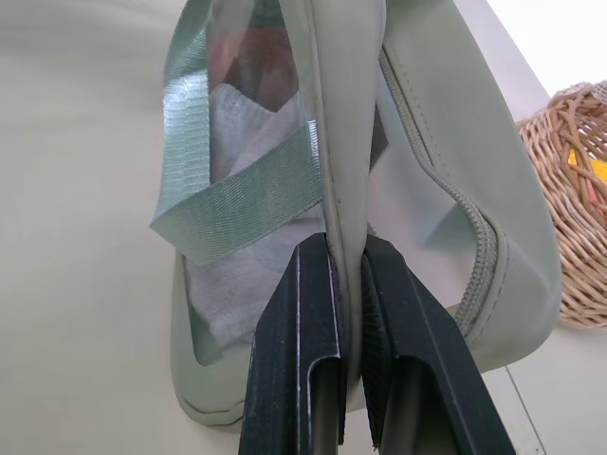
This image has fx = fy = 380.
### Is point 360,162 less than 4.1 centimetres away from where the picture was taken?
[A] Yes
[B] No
B

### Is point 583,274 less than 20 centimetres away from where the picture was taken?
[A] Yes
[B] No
B

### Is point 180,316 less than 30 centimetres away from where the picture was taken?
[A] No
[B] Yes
B

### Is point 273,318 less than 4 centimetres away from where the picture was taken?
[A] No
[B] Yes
A

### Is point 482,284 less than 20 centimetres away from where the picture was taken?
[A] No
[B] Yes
B

